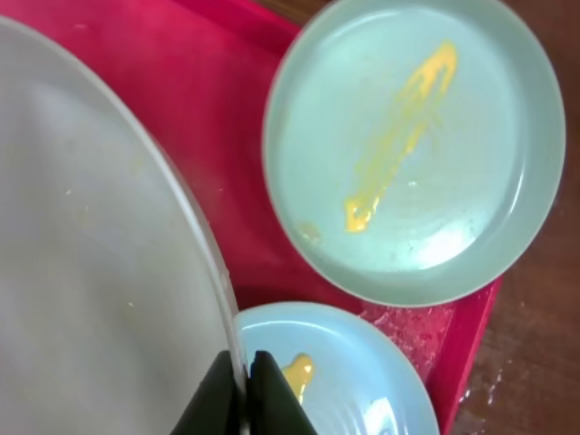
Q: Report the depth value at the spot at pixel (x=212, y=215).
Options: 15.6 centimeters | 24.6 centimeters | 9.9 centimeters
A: 24.6 centimeters
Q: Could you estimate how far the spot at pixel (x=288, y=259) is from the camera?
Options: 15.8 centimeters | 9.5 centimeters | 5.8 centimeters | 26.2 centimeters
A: 26.2 centimeters
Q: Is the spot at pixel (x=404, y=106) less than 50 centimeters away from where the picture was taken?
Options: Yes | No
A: Yes
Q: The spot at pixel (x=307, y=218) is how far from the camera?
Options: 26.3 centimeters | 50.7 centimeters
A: 26.3 centimeters
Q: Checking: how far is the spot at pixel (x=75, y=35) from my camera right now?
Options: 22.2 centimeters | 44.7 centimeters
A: 22.2 centimeters
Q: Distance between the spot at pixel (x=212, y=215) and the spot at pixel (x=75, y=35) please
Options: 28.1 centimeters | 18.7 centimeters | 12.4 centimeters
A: 12.4 centimeters
